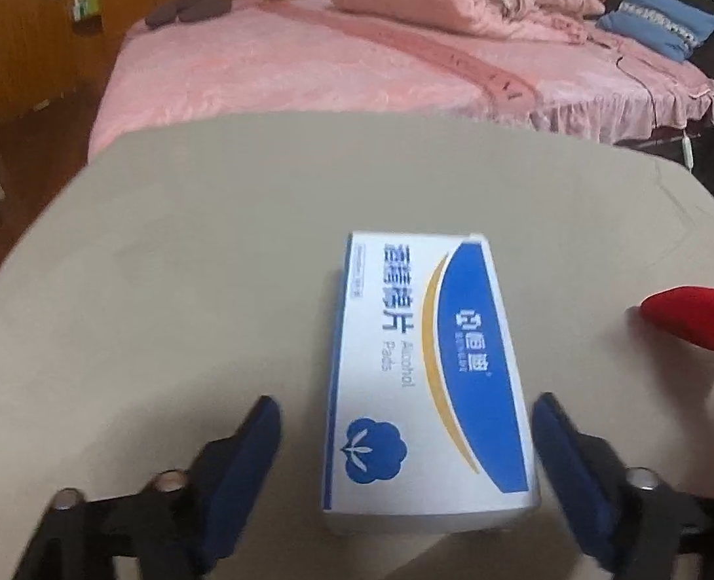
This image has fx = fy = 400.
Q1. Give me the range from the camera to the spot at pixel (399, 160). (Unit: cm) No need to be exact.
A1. 25 cm.

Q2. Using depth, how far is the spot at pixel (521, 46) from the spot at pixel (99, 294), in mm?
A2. 1035 mm.

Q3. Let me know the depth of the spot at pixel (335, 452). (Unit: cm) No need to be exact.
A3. 10 cm.

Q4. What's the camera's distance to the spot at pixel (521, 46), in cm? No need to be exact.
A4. 81 cm.

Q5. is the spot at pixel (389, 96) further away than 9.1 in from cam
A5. Yes.

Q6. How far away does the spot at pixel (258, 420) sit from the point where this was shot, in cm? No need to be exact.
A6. 10 cm.

